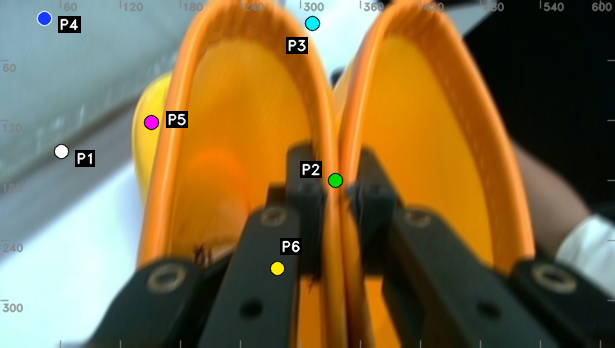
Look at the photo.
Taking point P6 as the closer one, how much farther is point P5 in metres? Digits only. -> 0.158
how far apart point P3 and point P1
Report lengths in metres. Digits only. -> 0.347
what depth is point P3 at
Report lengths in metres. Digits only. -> 0.452
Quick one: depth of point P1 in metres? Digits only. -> 0.273
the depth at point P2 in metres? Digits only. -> 0.094
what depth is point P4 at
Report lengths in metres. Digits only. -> 0.297
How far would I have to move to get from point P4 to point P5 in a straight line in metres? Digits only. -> 0.197
